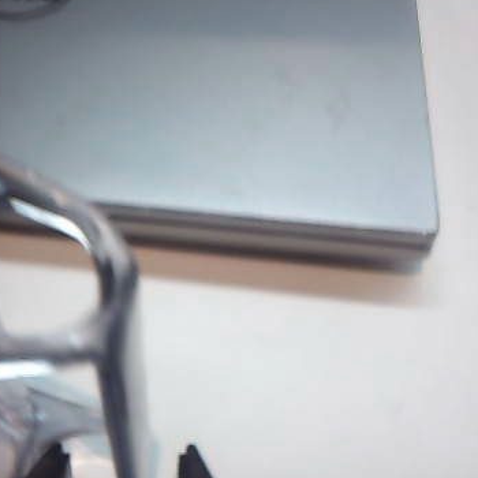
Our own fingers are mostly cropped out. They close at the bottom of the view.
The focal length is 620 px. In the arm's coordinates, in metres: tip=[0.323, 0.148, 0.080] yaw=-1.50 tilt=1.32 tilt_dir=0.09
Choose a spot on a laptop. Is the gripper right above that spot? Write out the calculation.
Laptop: at (201, 63)
Going straight down, the gripper lands: below the picture
Offset right in the picture: about 0.010 m
Offset up in the picture: about 0.163 m
Picture right, in the arm's axes = (cos(yaw), sin(yaw)) = (cos(-1.50), sin(-1.50)) = (0.071, -0.997)
Picture up, in the arm's axes = (-sin(yaw), cos(yaw)) = (0.997, 0.071)
Move = offset right * picture right + offset up * picture up = 0.010 * (0.071, -0.997) + 0.163 * (0.997, 0.071) = (0.163, 0.002) m
Goal = tip + move = (0.323, 0.148) + (0.163, 0.002) = (0.486, 0.150) m
Length of the move = sqrt(0.163^2 + 0.002^2) = 0.163 m
Lined up (within 0.02 m)? 0.163 >= 0.02, so no
